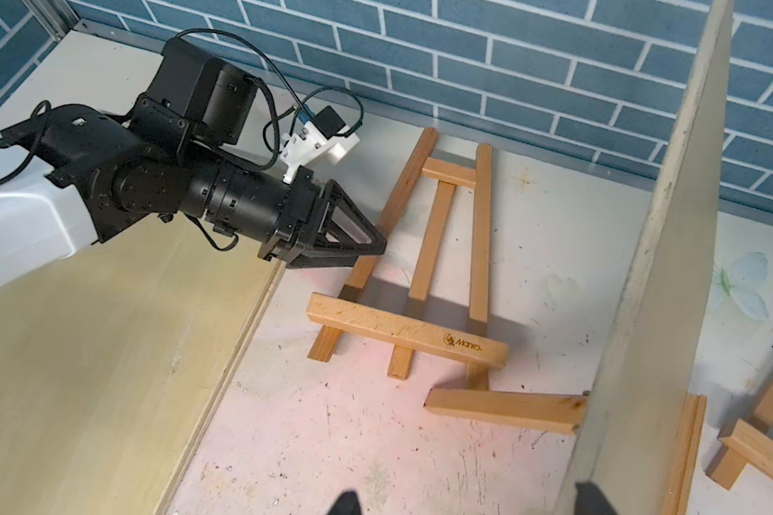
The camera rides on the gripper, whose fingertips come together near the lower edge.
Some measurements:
Question: how far forward along the gripper's axis is the flat-lying easel @ (409, 337) relative to the finger tips
(Unit: inches)
Answer: The approach-axis offset between the TCP and the flat-lying easel @ (409, 337) is 11.9 in.

Question: Lateral offset, tool tip to the flat-lying easel @ (409, 337)? (Unit: inches)
Answer: Lining my fingers up with the flat-lying easel @ (409, 337) takes a sideways move of 1.9 in to the left.

